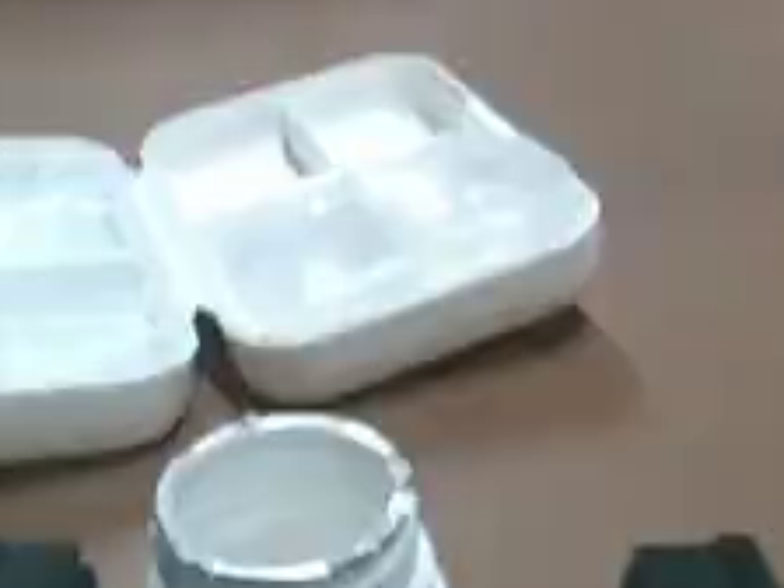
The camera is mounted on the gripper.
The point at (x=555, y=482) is 0.0 centimeters above the table.
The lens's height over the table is 14.3 centimeters.
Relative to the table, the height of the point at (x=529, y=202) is 2.4 centimeters.
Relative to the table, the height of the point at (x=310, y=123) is 1.7 centimeters.
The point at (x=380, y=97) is 1.9 centimeters above the table.
